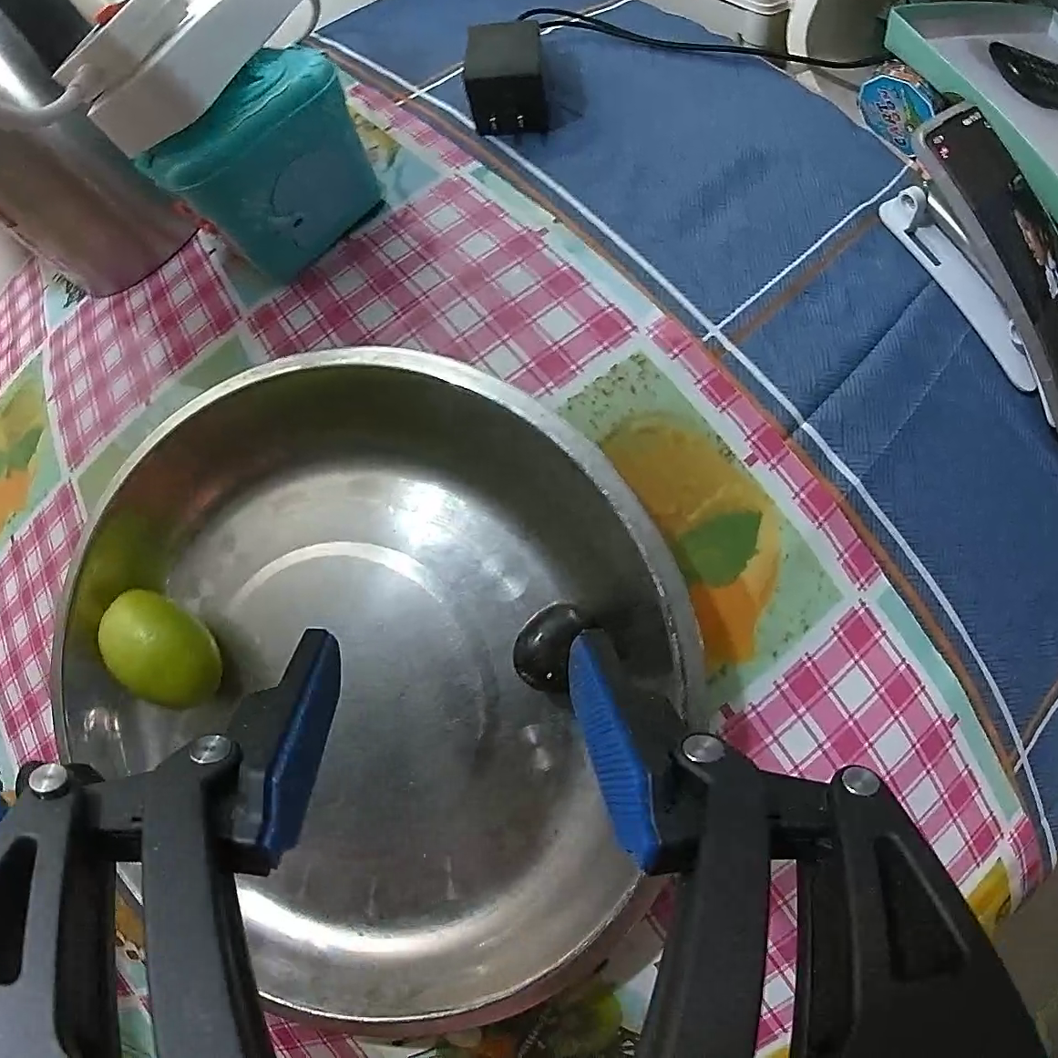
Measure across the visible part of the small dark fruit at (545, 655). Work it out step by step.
Physical size ≈ 2.8 cm
Edges: (531, 687), (570, 602)
Size in the image = √((570 - 531)² + (687 - 602)²) = 94 px
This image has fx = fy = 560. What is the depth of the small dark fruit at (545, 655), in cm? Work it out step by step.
Depth = focal length × physical size / size in the image = 560 × 2.8 / 94 = 16.7 cm
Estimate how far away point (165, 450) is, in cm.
19.5
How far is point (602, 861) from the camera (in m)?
0.138
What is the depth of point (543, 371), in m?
0.199
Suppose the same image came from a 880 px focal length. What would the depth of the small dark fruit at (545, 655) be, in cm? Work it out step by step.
Depth = focal length × physical size / size in the image = 880 × 2.8 / 94 = 26.2 cm
